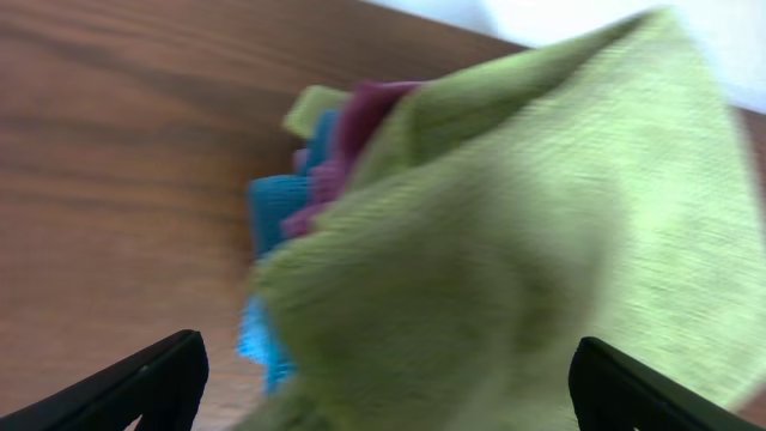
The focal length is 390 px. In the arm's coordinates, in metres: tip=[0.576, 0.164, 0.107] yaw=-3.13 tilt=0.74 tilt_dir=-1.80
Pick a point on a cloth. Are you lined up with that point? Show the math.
Cloth: pixel (515, 240)
Going straight down, the gripper lands at: (379, 353)
Gap right in the image: about 0.034 m
Gap up in the image: about 0.029 m
Image right, in the arm's axes = (cos(yaw), sin(yaw)) = (cos(-3.13), sin(-3.13)) = (-1.000, -0.012)
Image up, in the arm's axes = (-sin(yaw), cos(yaw)) = (0.012, -1.000)
Move = gap right * image right + gap up * image up = 0.034 * (-1.000, -0.012) + 0.029 * (0.012, -1.000) = (-0.034, -0.029) m
Target = tip + move = (0.576, 0.164) + (-0.034, -0.029) = (0.542, 0.135) m
Distance to move = sqrt((-0.034)^2 + (-0.029)^2) = 0.045 m
Lined up (within 0.02 m)? 0.045 >= 0.02, so no
